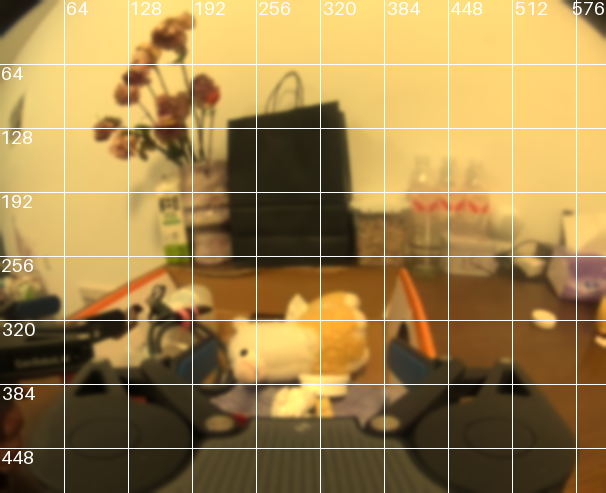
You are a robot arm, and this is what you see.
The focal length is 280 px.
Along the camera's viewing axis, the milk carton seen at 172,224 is 0.657 m out.
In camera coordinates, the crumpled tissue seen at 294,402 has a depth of 0.184 m.
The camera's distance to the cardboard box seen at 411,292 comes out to 0.244 m.
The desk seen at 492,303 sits 0.351 m from the camera.
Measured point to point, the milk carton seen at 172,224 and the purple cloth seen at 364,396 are 0.631 m apart.
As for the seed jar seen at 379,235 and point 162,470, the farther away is the seed jar seen at 379,235.
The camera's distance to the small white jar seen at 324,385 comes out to 0.201 m.
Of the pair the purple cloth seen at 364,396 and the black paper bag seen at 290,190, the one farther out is the black paper bag.
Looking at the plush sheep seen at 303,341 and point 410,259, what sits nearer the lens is the plush sheep seen at 303,341.
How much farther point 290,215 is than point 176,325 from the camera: 0.309 m.
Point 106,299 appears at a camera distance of 0.271 m.
